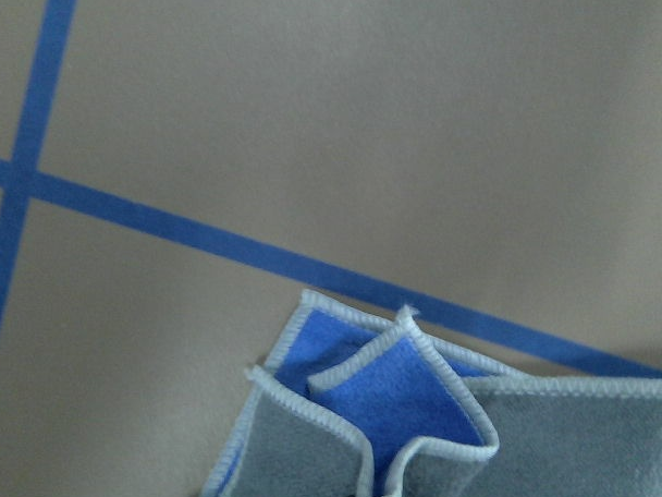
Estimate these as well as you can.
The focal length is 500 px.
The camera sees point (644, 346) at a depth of 8.5 inches.
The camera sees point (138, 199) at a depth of 8.2 inches.
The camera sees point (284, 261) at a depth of 8.3 inches.
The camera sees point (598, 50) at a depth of 8.0 inches.
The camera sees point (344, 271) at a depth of 8.3 inches.
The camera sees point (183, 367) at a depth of 8.4 inches.
